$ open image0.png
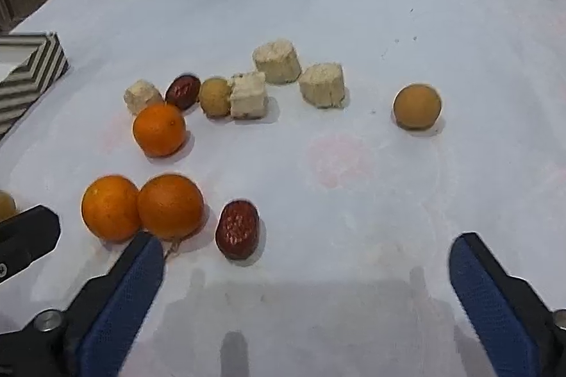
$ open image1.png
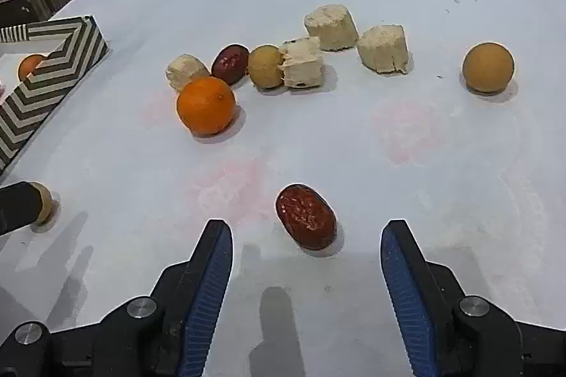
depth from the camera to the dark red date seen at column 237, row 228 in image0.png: 171 mm
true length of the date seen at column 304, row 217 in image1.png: 30 mm
